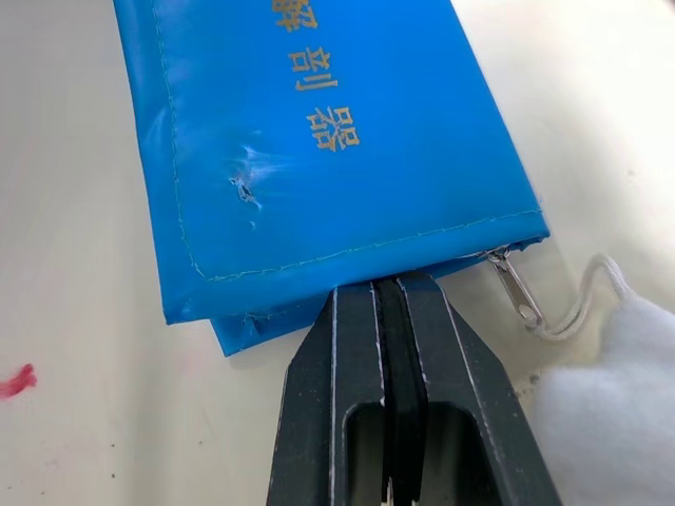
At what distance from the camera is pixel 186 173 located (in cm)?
9.2

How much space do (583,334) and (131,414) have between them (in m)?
0.112

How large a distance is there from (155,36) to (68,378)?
8.7cm

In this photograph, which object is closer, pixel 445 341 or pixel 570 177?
pixel 445 341

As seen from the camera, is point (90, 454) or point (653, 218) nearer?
point (90, 454)

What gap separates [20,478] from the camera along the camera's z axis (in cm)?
9.1

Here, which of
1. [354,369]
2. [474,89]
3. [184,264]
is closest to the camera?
[354,369]

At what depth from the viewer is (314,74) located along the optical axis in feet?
0.338

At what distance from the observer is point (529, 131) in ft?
0.396

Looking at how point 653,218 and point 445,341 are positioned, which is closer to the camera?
point 445,341

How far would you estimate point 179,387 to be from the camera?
99 millimetres

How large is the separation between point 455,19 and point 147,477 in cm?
14.0

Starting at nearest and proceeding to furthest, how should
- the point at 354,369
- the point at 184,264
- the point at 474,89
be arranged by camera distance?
the point at 354,369 < the point at 184,264 < the point at 474,89

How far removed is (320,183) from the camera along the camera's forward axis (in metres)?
0.093

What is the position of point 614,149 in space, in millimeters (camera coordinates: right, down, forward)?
(83, -29, 123)

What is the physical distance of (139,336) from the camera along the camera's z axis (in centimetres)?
10.1

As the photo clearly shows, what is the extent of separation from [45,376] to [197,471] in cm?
4.2

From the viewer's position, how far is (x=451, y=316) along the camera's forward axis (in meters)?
0.070

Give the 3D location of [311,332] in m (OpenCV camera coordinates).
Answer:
(-0.005, 0.015, 0.074)

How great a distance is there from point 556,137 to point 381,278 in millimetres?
76

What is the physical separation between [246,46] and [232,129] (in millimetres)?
23

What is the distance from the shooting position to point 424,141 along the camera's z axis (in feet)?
0.325

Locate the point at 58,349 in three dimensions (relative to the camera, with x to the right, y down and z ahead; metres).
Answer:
(-0.067, 0.025, 0.099)
